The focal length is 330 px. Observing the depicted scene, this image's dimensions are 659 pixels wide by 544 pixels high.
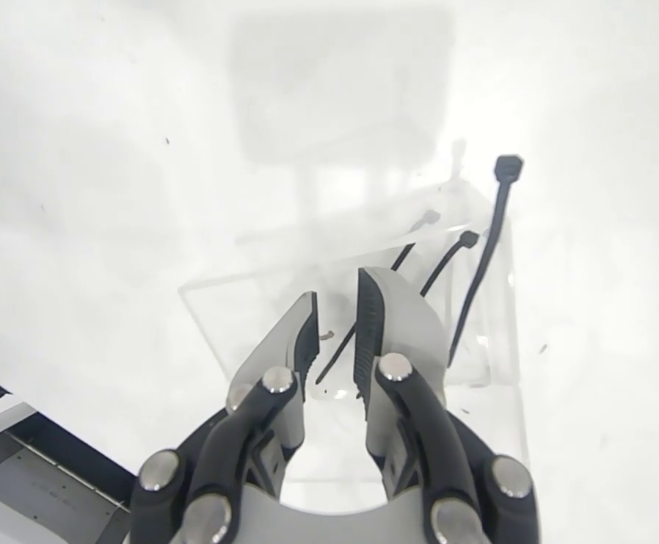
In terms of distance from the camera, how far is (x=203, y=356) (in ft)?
0.55

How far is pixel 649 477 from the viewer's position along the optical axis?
0.14 metres

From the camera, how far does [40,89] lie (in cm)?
12.7

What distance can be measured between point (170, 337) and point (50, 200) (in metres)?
0.08

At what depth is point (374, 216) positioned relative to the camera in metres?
0.12

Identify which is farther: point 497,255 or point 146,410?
point 146,410

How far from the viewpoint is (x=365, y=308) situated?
0.10 metres

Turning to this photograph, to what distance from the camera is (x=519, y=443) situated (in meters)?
0.15

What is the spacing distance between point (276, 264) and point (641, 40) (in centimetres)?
12.8

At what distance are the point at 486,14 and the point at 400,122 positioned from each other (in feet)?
0.11

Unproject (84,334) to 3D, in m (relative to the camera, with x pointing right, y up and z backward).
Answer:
(-0.135, -0.035, -0.180)

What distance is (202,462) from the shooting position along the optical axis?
0.07 meters

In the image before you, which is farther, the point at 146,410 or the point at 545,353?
the point at 146,410

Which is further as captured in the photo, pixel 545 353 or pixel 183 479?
pixel 545 353

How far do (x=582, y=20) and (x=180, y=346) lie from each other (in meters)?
0.20

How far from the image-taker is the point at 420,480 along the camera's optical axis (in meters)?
0.06

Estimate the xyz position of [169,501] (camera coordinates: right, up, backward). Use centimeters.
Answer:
(-3.2, -4.6, -6.3)
